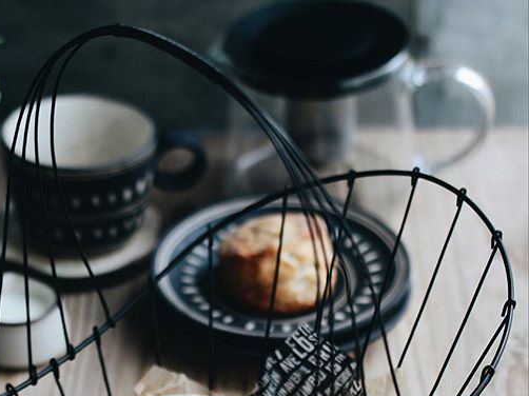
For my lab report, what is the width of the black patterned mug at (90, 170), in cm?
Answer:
About 12.5 centimetres
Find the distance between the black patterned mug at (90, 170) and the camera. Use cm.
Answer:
About 98.8 centimetres
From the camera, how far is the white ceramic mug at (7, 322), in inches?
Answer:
About 36.7 inches
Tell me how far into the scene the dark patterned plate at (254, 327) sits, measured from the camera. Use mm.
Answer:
About 937 millimetres
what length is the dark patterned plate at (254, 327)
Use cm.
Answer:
About 15.6 centimetres
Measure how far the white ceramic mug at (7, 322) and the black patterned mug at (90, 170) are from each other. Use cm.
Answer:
About 11.9 centimetres
